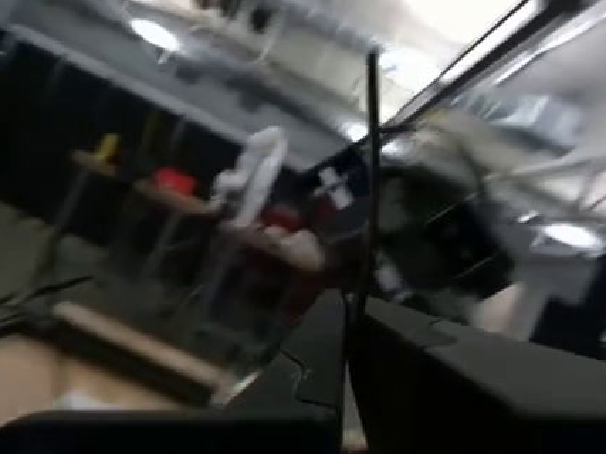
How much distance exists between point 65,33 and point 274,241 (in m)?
3.248

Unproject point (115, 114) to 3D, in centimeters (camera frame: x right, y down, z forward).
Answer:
(-179.2, -107.7, 440.3)

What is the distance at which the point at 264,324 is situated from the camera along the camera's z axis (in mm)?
3459

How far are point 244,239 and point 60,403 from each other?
7.382 ft

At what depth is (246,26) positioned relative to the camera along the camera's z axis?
13.755ft

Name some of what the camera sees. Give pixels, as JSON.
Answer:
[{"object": "thin black zip tie", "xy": [373, 173]}]

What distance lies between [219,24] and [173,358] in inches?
160.66

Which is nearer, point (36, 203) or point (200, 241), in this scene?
point (200, 241)

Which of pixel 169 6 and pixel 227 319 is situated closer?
pixel 227 319

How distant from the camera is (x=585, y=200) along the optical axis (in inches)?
150.71

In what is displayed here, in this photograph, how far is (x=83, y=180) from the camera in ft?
8.895

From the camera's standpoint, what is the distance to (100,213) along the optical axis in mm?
3956

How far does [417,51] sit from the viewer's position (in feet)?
11.643

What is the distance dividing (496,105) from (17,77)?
4159 millimetres

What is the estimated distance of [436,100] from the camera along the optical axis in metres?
2.993

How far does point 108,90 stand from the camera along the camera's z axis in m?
4.385

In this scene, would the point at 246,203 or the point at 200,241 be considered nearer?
the point at 246,203

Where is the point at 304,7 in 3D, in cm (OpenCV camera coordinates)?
(1.2, -169.3, 356.2)
